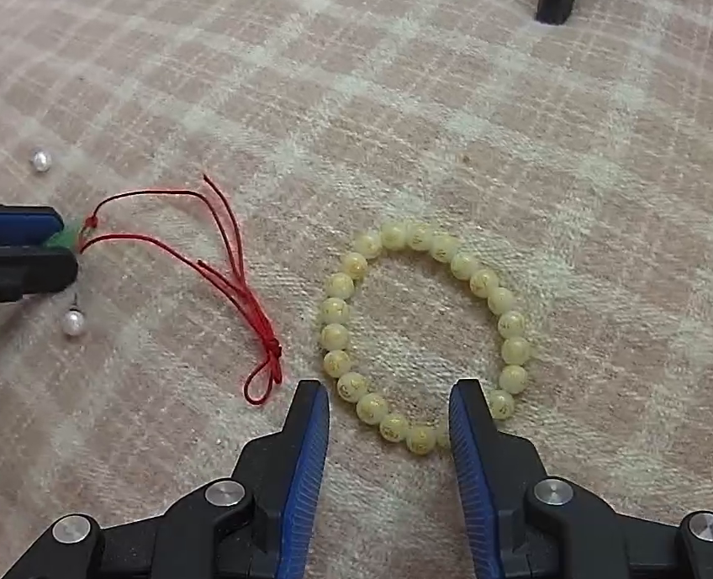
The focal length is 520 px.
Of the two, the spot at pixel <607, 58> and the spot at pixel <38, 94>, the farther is the spot at pixel <38, 94>.
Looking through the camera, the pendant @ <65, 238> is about 17 centimeters away.
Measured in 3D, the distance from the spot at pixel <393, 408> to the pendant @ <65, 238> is 14 centimeters.
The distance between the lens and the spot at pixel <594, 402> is 12 centimeters.
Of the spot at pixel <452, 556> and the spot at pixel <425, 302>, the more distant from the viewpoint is the spot at pixel <425, 302>.
